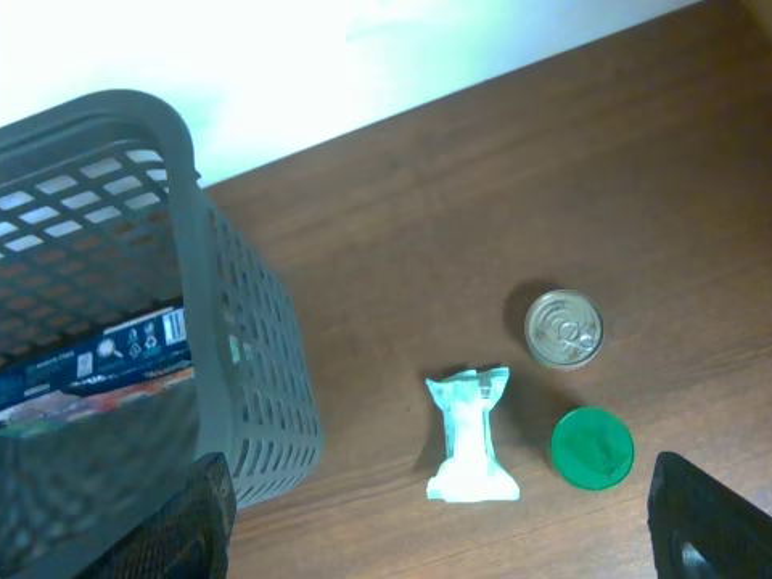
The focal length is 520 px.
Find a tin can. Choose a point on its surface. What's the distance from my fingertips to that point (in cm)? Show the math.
Where the fingertips would meet: at (443, 479), depth ≈ 9.5 cm
Tin can: at (565, 320), depth ≈ 50.4 cm
Ahead = object depth - fingertip depth = 50.4 - 9.5 = 40.9 cm
Right of the fingertips ≈ 11.7 cm
Down from the fingertips ≈ -0.3 cm
Straight-line distance = √(ahead² + right² + down²) = √(40.9² + 11.7² + (-0.3)²) = 42.5 cm
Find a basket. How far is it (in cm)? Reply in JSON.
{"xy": [86, 235], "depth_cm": 44.4}
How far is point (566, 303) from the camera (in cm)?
50.8
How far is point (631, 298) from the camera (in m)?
0.534
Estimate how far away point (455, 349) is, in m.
0.543
